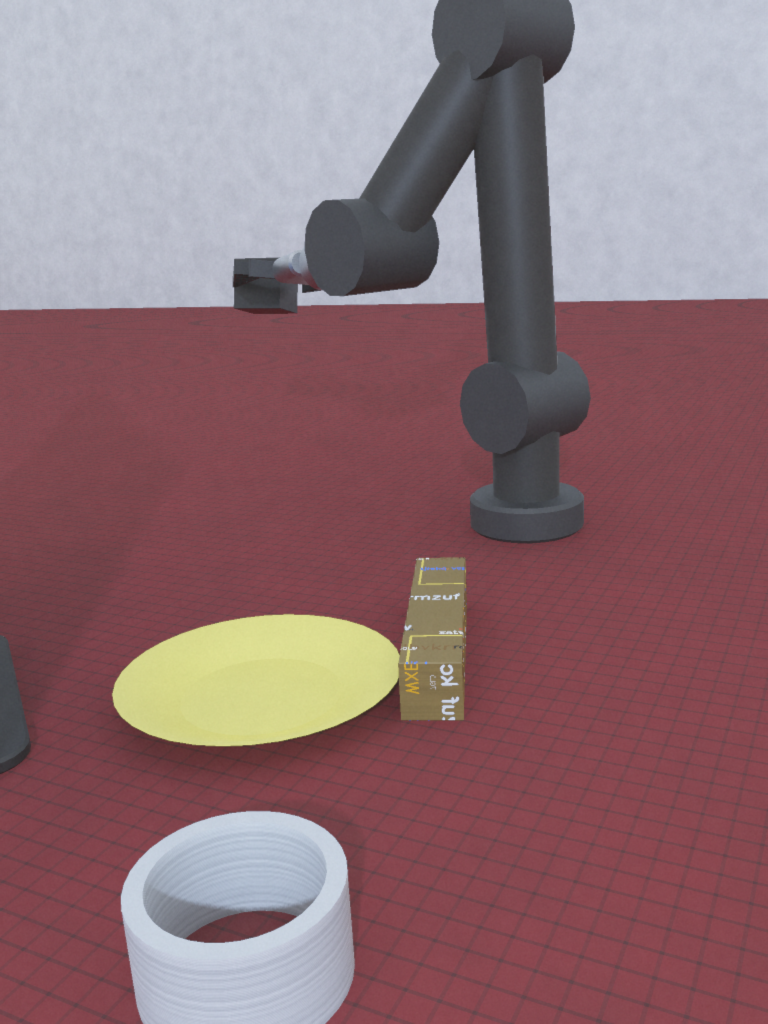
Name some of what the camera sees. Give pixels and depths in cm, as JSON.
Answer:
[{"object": "box", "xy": [434, 642], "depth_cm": 62.5}]

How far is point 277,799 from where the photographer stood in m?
0.536

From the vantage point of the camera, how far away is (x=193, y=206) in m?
3.921

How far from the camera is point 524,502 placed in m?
0.935

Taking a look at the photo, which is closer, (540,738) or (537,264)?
(540,738)

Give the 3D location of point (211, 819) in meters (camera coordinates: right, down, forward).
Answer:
(-0.079, 0.141, 0.439)

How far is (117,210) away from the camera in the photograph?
4095 mm

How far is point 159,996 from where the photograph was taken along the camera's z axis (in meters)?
0.369

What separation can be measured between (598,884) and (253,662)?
1.049ft

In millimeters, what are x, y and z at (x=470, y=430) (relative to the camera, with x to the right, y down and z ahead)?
(85, -80, 938)

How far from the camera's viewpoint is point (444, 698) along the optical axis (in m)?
0.604

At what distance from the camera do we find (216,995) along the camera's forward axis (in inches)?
14.15

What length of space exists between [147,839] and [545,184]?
0.655 meters

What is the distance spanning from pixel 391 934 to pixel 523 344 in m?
0.592

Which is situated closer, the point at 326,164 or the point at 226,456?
the point at 226,456

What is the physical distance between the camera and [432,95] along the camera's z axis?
0.849 meters

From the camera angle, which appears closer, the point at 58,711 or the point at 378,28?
the point at 58,711

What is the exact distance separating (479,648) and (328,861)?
0.320m
